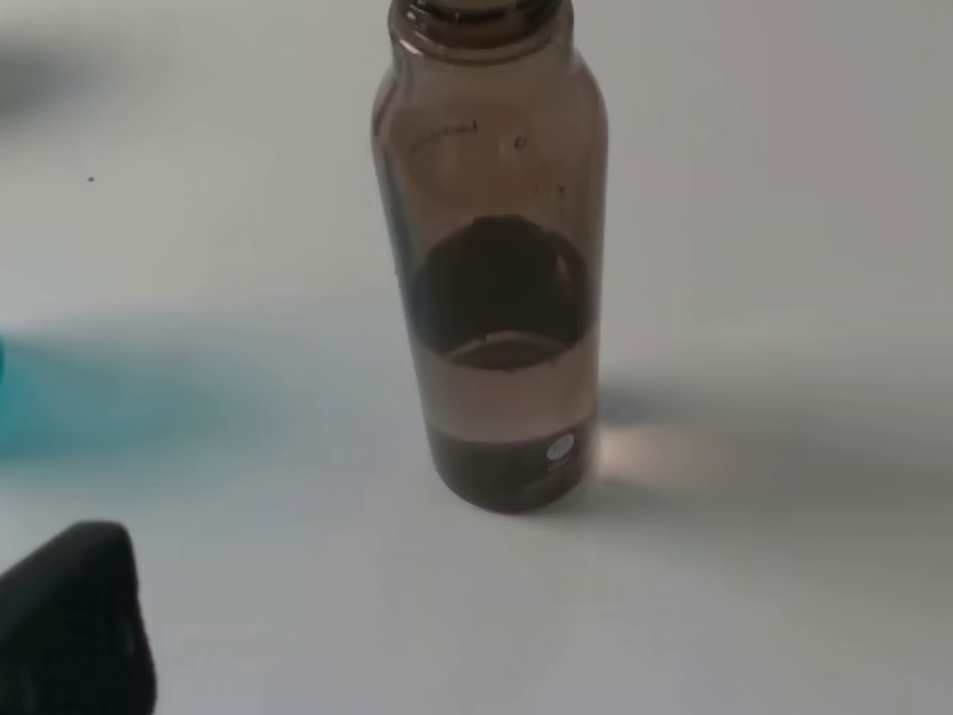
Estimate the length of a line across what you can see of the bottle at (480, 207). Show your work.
Real span: about 6.0 cm
Edge pixels: (385, 207), (603, 207)
Span in pixels = 603 - 385 = 218 px
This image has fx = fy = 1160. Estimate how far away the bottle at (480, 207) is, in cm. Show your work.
Depth = focal length * real span / span in pixels = 1160 * 6.0 / 218 = 31.9 cm
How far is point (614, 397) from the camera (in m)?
0.446
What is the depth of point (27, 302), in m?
0.473
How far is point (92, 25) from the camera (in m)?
0.590
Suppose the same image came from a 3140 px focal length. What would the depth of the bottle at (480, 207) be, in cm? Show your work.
Depth = focal length * real span / span in pixels = 3140 * 6.0 / 218 = 86.4 cm
